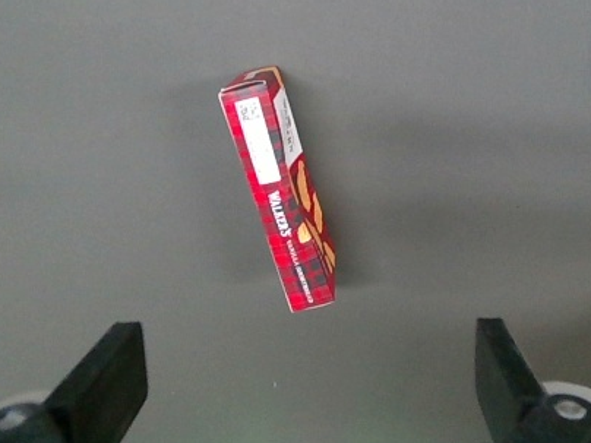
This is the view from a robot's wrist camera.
Q: Looking at this frame, should the TCP go left to align with the box located at (283,187)? Answer yes or no.
A: Yes
Q: how far till the fingertips are even with the box located at (283,187)
A: Around 32.1 cm
